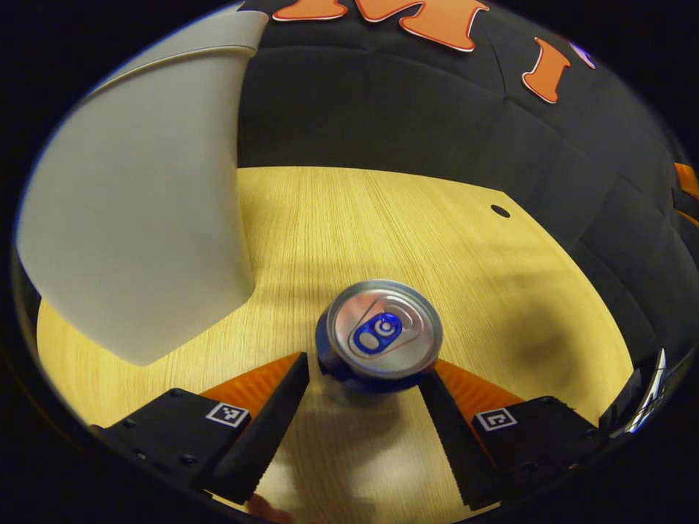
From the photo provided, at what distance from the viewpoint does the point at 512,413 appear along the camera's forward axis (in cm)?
5.9

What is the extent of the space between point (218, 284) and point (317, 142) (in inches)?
13.49

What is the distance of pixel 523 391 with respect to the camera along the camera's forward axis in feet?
0.553

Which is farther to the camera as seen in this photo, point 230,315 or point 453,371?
point 230,315

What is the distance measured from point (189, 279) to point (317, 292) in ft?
0.439

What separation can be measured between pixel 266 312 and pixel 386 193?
31.6 cm

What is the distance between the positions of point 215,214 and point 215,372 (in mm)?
160

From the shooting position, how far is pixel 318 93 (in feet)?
0.942

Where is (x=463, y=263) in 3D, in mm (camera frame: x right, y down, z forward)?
(163, 1, 306)

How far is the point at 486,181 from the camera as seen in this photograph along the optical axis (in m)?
0.491

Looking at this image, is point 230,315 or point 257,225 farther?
point 257,225

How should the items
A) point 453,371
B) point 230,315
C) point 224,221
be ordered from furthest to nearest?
point 230,315, point 224,221, point 453,371

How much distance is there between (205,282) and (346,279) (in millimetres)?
152

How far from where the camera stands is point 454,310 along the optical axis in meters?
0.245

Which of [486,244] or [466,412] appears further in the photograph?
[486,244]

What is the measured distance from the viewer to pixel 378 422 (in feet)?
0.494

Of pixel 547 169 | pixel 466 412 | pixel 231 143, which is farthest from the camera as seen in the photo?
pixel 547 169

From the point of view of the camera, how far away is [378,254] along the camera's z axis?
0.981ft

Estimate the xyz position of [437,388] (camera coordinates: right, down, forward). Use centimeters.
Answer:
(4.7, 7.9, 10.3)

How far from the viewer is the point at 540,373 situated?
18.3 cm

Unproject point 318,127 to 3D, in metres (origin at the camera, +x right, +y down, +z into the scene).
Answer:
(-0.060, -0.274, 0.353)

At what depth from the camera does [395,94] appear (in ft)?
0.979

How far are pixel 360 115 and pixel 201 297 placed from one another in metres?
0.395
